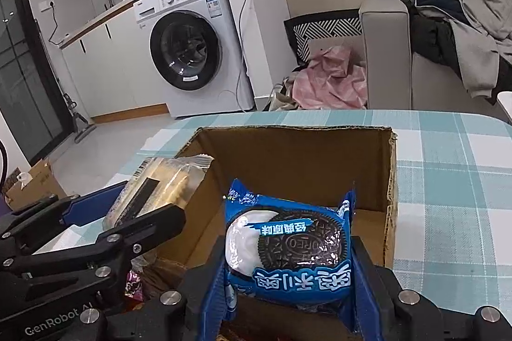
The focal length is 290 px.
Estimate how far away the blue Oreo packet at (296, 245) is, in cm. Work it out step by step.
True size: about 4.5 cm
Opposite edges: (225, 245), (350, 245)
Size in the image = 350 - 225 = 125 px
Depth = focal length * true size / size in the image = 290 * 4.5 / 125 = 10.4 cm
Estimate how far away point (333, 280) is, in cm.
8.9
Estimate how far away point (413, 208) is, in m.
0.281
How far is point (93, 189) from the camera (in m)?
1.429
